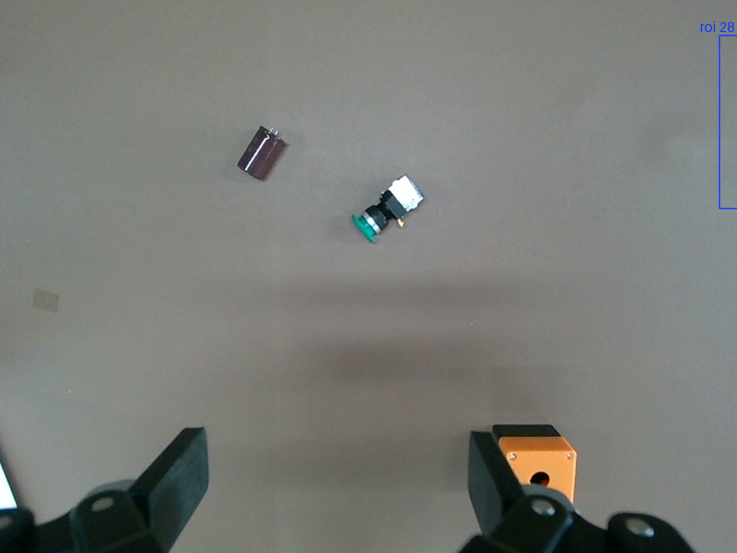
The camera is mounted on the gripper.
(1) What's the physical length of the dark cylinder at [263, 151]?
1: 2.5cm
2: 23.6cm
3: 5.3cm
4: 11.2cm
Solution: 3: 5.3cm
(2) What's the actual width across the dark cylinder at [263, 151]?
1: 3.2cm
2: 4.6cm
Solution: 1: 3.2cm
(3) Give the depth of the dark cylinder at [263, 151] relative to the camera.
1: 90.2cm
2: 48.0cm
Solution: 2: 48.0cm
